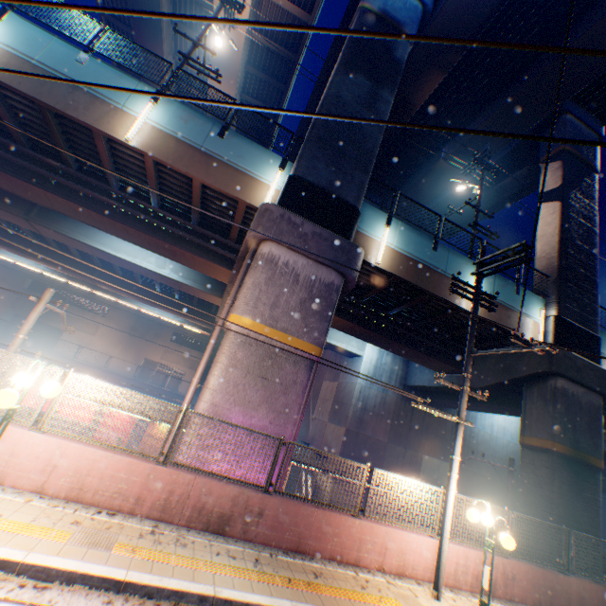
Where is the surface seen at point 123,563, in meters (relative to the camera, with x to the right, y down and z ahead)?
(-2.81, 4.09, 4.75)

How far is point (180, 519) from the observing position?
21.1ft

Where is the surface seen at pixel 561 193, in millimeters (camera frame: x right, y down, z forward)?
(14463, -6108, 16922)

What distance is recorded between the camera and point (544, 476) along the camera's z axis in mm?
12305

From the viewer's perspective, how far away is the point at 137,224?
42.9ft

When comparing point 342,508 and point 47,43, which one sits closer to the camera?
point 342,508

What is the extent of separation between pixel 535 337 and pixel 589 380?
9.15 feet

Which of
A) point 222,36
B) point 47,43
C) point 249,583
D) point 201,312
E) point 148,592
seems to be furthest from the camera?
point 201,312

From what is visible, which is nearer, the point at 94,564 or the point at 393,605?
the point at 94,564

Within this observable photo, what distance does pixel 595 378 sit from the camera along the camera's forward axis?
1403 cm

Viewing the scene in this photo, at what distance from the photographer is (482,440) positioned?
75.0 ft

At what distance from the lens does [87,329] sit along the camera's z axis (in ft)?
146

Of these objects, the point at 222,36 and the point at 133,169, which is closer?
the point at 133,169

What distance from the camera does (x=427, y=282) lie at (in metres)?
13.1

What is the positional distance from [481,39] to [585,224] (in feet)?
40.6

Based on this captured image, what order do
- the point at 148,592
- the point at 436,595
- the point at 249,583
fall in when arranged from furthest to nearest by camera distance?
the point at 436,595, the point at 249,583, the point at 148,592

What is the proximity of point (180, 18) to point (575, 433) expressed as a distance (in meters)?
18.2

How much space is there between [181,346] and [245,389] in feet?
140

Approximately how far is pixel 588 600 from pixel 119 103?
22.1 m

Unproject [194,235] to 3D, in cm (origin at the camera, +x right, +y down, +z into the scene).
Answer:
(-493, -308, 1379)

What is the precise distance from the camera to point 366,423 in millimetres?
20172

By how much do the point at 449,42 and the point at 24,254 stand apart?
34.4 metres

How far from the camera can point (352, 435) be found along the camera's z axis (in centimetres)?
1969
